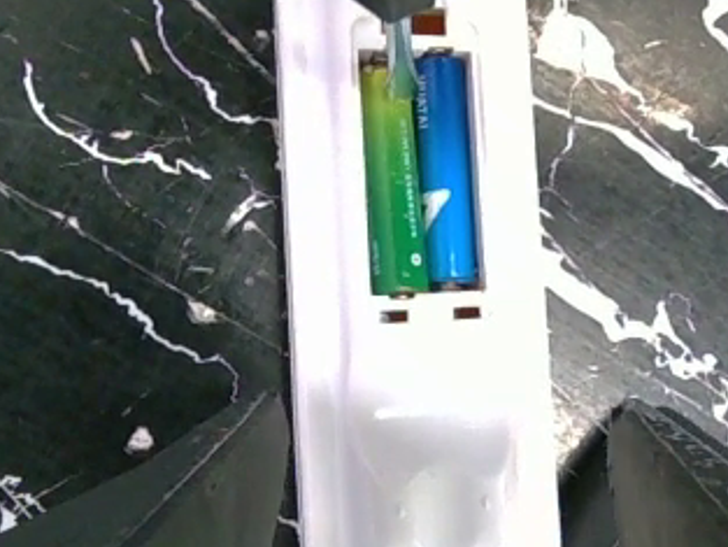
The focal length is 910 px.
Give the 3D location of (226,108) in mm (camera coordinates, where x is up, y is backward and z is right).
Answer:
(33, -185, -27)

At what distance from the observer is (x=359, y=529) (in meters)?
0.16

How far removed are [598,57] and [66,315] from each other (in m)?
0.12

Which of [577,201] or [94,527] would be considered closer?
[94,527]

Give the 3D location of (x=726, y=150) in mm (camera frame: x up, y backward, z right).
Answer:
(28, -199, 82)

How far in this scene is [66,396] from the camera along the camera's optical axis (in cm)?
17.6

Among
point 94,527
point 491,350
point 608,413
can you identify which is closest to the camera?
point 94,527

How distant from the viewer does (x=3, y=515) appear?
0.17 m

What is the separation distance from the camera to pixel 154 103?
184mm

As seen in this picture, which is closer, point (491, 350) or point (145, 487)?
point (145, 487)

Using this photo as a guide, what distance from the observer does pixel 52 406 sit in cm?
17.6

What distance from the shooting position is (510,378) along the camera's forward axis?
0.17m

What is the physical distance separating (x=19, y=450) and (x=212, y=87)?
7.9 cm

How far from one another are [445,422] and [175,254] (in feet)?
0.20

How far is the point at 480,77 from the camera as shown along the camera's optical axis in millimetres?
172

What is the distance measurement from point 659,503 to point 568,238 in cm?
8.7

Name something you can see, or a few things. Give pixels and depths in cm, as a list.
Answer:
- green battery (391, 180): 16.8 cm
- remote control (405, 343): 16.6 cm
- blue battery (447, 168): 17.0 cm

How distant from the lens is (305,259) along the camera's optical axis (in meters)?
0.17
